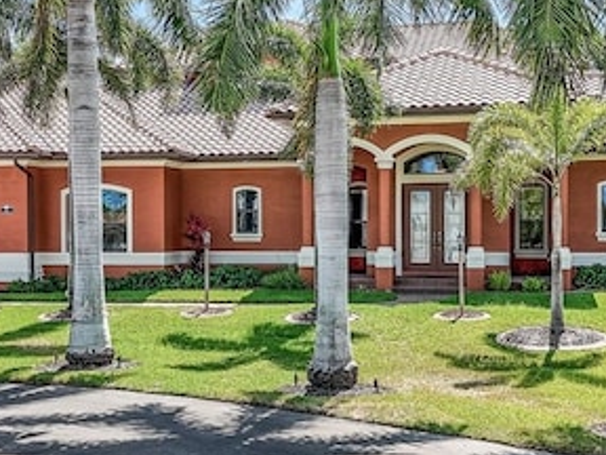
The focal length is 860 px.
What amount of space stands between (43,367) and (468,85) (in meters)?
12.6

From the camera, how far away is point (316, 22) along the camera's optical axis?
12.6 meters

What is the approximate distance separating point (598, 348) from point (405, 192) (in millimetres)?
9035

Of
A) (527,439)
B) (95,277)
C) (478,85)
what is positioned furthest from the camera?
(478,85)

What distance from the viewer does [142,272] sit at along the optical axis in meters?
23.5

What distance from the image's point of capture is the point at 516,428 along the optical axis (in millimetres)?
9662

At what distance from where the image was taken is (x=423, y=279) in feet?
73.1

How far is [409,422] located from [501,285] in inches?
434

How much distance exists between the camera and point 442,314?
57.9ft

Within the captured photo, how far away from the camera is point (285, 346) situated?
51.2 ft

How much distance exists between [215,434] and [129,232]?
48.5ft

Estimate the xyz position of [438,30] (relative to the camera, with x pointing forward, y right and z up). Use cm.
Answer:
(3180, 499, 724)

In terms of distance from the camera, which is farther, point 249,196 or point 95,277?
point 249,196

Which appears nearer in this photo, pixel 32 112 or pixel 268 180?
pixel 32 112

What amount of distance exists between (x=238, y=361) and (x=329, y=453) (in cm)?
573

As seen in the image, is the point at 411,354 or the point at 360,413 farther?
the point at 411,354

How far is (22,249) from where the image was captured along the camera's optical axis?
23160 millimetres

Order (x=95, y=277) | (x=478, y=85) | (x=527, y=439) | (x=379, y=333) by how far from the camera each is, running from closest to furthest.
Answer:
(x=527, y=439)
(x=95, y=277)
(x=379, y=333)
(x=478, y=85)

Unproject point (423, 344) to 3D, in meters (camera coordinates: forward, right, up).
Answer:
(15.40, 2.17, -2.10)

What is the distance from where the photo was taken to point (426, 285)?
21.6m

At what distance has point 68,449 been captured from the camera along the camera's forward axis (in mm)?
8989

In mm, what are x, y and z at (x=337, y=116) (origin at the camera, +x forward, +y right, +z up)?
(12102, 485, 1552)

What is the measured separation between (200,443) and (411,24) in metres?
5.72
